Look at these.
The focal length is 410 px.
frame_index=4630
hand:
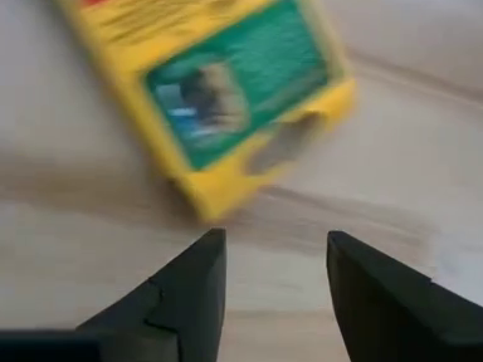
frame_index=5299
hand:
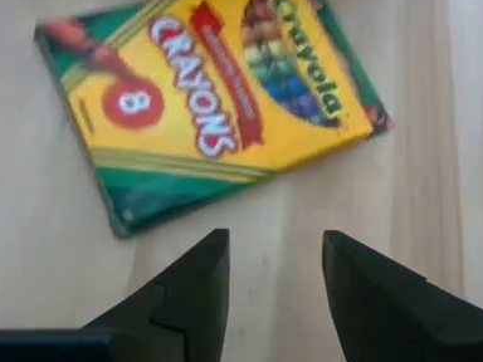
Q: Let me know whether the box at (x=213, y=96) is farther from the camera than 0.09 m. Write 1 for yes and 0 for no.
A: 1
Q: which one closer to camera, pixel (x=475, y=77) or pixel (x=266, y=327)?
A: pixel (x=266, y=327)
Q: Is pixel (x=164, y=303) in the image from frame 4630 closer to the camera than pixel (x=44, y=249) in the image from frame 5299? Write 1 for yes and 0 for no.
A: 1
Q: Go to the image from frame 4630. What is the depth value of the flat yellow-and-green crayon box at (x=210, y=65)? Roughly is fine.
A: around 0.12 m
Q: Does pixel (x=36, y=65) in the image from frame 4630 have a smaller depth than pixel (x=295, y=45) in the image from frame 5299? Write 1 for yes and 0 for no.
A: 1
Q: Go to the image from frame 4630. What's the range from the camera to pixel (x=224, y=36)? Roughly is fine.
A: around 0.12 m
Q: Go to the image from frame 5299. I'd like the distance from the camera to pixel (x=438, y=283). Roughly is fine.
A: around 0.16 m
